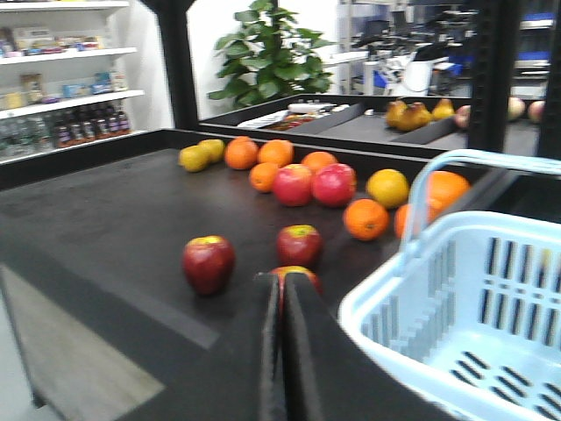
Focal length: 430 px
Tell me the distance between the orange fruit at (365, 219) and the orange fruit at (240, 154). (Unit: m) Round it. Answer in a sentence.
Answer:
The distance is about 0.56 metres.
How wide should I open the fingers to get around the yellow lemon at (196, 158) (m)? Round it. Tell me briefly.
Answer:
About 0.09 metres across.
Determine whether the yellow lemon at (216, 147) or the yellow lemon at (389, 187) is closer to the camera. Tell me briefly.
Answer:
Should be the yellow lemon at (389, 187).
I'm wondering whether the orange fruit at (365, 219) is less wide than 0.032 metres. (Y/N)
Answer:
N
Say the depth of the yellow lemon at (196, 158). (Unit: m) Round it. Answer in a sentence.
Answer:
That's 1.24 metres.
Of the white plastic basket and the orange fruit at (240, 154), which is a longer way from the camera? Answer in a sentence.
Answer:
The orange fruit is further away.
